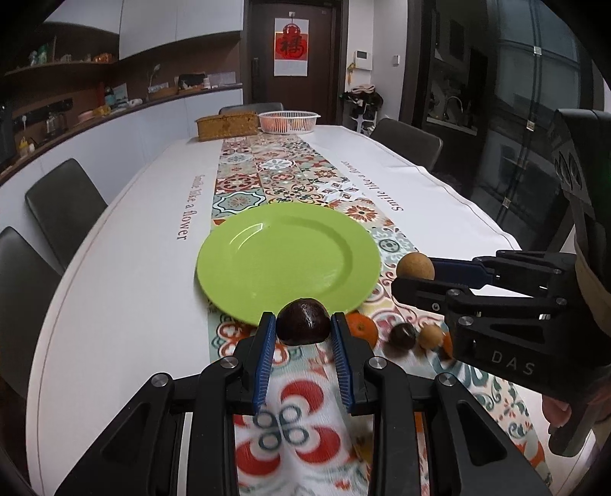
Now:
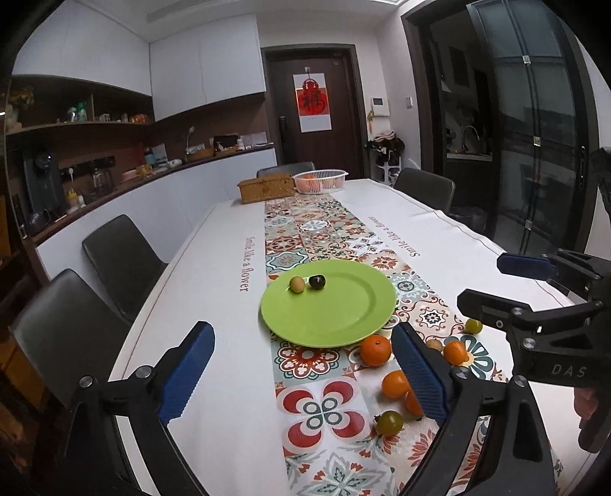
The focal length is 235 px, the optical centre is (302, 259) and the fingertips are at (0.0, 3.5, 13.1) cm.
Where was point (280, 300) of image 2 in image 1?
[222, 253]
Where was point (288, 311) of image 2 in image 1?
[231, 269]
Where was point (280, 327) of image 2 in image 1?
[219, 293]
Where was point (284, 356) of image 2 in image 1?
[225, 335]
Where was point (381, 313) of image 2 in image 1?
[362, 280]
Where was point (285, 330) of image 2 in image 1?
[226, 298]
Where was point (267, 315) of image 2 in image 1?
[202, 274]
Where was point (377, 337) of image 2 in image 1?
[359, 317]
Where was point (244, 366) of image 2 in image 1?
[172, 349]
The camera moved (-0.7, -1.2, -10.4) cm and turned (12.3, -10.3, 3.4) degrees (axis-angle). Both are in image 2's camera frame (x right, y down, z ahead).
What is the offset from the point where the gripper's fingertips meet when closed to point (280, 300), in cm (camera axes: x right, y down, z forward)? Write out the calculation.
Match in image 1: (222, 253)
Lens distortion: too large to triangulate
Estimated depth ≈ 39.3 cm
Right of the camera ≈ -3.8 cm
Down from the camera ≈ 7.0 cm
From the fingertips = (right, down, depth) - fingertips = (-3.8, 7.0, 39.3) - (0.0, 3.5, 13.1) = (-3.8, 3.5, 26.2) cm
If I closed now, would that point be between the fingertips? no
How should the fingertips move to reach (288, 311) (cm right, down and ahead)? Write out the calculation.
Match in image 1: (231, 269)
Lens distortion: too large to triangulate
Estimated depth ≈ 37.3 cm
Right of the camera ≈ -2.3 cm
Down from the camera ≈ 8.4 cm
From the fingertips = (right, down, depth) - fingertips = (-2.3, 8.4, 37.3) - (0.0, 3.5, 13.1) = (-2.3, 4.9, 24.2) cm
If I closed now, would that point be between the fingertips? no
